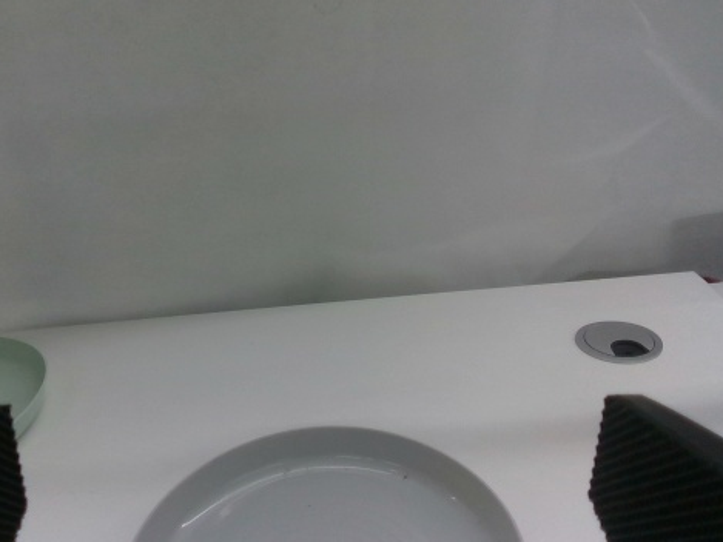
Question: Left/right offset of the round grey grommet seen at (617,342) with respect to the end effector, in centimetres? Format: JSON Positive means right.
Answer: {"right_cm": 23.1}

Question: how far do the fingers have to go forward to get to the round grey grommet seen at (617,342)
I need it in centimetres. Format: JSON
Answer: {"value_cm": 35.3}

